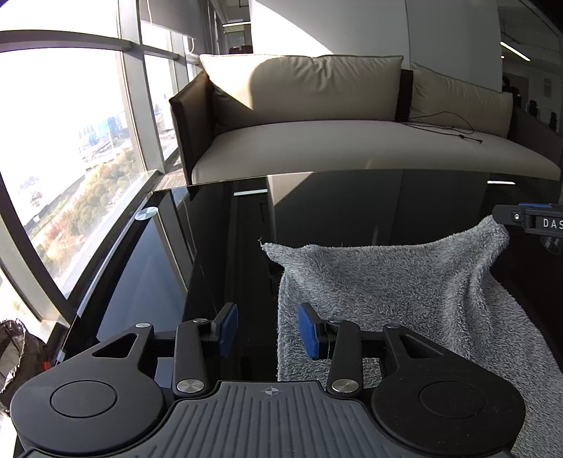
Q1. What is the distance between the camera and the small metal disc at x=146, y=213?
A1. About 384mm.

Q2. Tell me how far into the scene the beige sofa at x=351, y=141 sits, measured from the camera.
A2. Maybe 762mm.

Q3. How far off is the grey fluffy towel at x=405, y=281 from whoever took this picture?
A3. About 213mm.

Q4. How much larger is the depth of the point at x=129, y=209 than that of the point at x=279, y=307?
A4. By about 1343mm.

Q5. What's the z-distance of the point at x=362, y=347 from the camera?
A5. 89mm.

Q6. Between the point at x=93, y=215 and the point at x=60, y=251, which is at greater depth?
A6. I'd go with the point at x=93, y=215.

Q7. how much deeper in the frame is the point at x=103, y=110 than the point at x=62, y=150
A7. Approximately 408mm.

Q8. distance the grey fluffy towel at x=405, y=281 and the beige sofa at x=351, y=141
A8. Estimated: 671mm.

